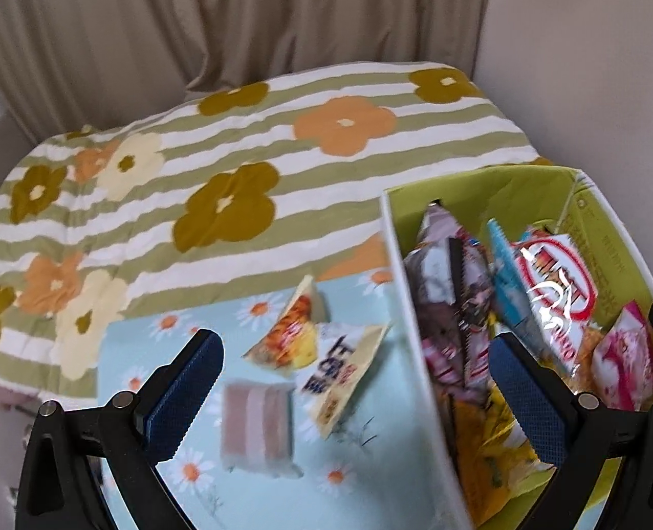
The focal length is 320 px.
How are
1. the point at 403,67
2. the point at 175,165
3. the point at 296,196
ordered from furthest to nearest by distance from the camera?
the point at 403,67, the point at 175,165, the point at 296,196

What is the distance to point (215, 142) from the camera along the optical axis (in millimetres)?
876

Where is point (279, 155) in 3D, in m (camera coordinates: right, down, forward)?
(-0.130, -0.291, 0.799)

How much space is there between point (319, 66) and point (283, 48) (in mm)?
158

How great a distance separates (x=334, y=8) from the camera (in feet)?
2.832

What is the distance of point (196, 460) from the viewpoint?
10.90 inches

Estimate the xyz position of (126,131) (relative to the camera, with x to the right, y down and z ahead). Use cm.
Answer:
(-82.5, -51.6, 99.7)

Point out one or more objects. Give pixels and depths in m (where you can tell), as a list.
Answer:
- green-striped flower blanket (254,146): 0.833 m
- red-and-white bag (556,289)
- green box (607,233): 0.231 m
- blue daisy cloth (305,509): 0.243 m
- pink bag (623,355)

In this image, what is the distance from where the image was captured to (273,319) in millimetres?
366

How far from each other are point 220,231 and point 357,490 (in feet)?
1.928

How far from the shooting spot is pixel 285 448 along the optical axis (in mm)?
273

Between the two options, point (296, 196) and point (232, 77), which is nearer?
point (296, 196)

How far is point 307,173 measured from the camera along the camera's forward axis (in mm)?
751

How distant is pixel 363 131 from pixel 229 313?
0.646 meters

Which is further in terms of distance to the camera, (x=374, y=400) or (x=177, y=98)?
(x=177, y=98)

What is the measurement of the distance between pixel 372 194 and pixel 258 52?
777 mm

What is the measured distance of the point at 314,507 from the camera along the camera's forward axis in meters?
0.243

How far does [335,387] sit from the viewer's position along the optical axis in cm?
26.4
